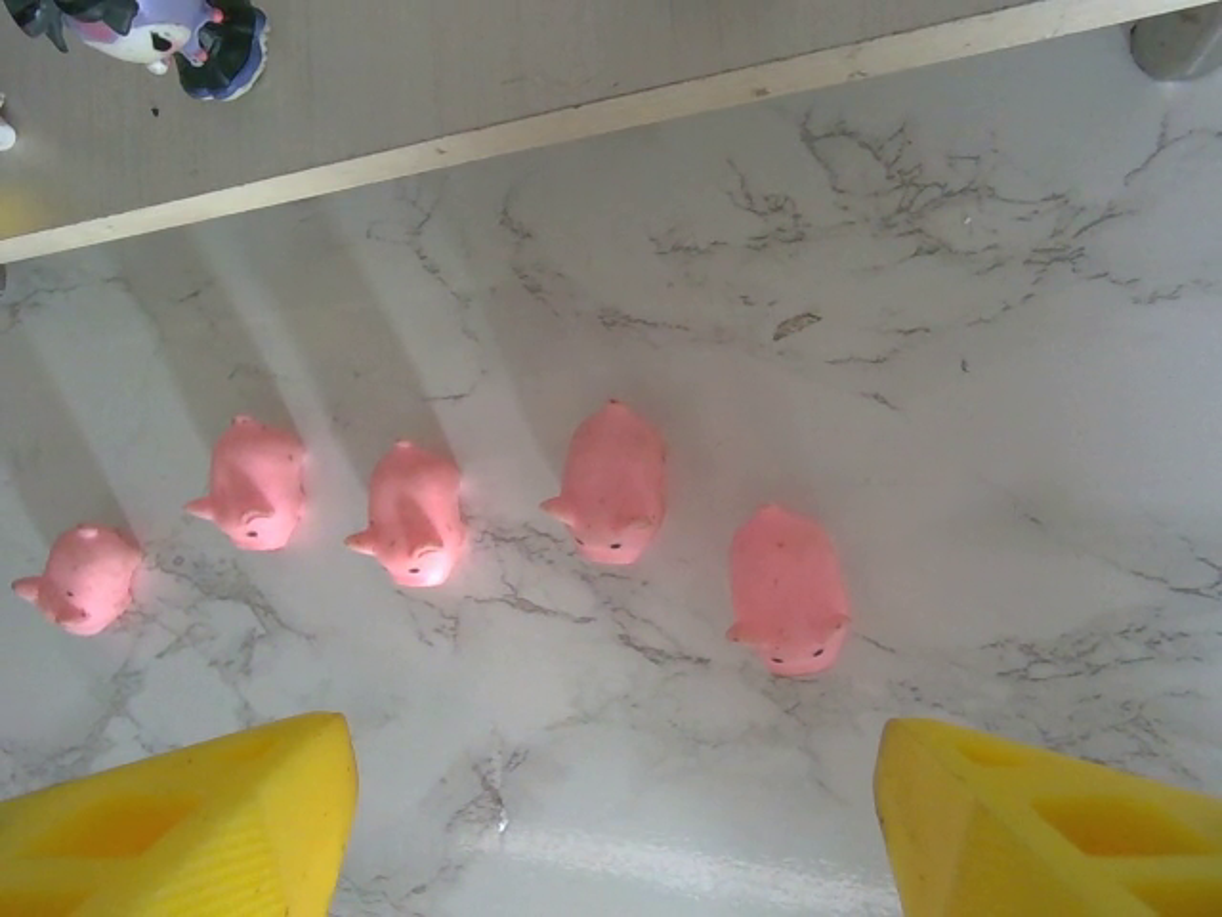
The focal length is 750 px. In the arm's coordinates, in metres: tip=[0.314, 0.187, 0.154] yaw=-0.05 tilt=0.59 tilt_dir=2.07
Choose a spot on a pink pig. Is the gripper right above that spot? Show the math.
Pink pig: pixel (787, 583)
Where the gripper would land: (758, 624)
Gap right in the picture ≈ 0.008 m
Gap up in the picture ≈ 0.011 m
Picture right, in the arm's axes = (cos(yaw), sin(yaw)) = (cos(-0.05), sin(-0.05)) = (0.999, -0.050)
Picture up, in the arm's axes = (-sin(yaw), cos(yaw)) = (0.050, 0.999)
Move = gap right · picture right + gap up · picture up = 0.008 · (0.999, -0.050) + 0.011 · (0.050, 0.999) = (0.009, 0.011) m
Target = tip + move = (0.314, 0.187) + (0.009, 0.011) = (0.323, 0.198) m
Distance to move = √(0.009² + 0.011²) = 0.014 m
Lined up (within 0.02 m)? 0.014 < 0.02, so yes
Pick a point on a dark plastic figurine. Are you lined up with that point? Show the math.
Dark plastic figurine: pixel (214, 39)
Where the gripper would land: (758, 624)
Gap right in the picture ≈ -0.134 m
Gap up in the picture ≈ 0.156 m
Picture right, in the arm's axes = (cos(yaw), sin(yaw)) = (cos(-0.05), sin(-0.05)) = (0.999, -0.050)
Picture up, in the arm's axes = (-sin(yaw), cos(yaw)) = (0.050, 0.999)
Move = gap right · picture right + gap up · picture up = -0.134 · (0.999, -0.050) + 0.156 · (0.050, 0.999) = (-0.126, 0.163) m
Target = tip + move = (0.314, 0.187) + (-0.126, 0.163) = (0.188, 0.350) m
Distance to move = √((-0.126)² + 0.163²) = 0.206 m
Lined up (within 0.02 m)? 0.206 ≥ 0.02, so no
